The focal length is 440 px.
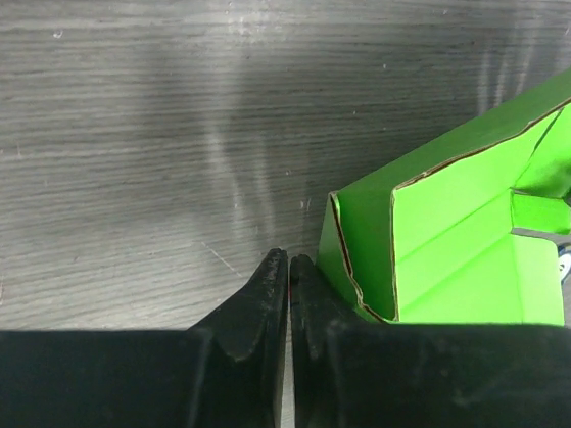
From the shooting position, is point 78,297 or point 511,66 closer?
point 78,297

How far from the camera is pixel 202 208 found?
0.535ft

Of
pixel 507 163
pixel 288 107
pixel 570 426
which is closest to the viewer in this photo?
pixel 570 426

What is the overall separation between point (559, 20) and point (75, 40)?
206 mm

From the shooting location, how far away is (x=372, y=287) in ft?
0.391

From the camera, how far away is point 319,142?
0.566 feet

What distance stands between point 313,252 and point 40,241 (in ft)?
0.350

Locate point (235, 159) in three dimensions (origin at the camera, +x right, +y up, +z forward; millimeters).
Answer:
(-18, 20, 160)

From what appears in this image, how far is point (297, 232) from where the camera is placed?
18.8 centimetres

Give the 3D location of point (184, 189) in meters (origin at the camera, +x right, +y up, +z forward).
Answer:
(-0.036, 0.009, 0.157)

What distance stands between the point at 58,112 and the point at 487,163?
0.514ft

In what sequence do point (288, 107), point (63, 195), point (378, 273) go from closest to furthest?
point (378, 273) < point (63, 195) < point (288, 107)

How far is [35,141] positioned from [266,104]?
74 mm

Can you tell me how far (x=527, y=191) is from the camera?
0.661ft

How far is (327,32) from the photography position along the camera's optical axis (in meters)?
0.153

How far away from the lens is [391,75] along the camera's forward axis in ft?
0.567

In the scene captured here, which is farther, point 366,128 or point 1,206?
point 366,128

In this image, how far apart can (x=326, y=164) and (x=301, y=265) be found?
6.4 centimetres

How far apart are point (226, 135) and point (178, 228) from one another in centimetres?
3.9

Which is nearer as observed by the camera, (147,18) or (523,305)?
(147,18)

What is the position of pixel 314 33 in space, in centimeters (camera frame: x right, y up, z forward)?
(1.0, 6.2, 15.1)

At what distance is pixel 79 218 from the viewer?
14.5cm

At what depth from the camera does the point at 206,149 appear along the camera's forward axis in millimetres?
154
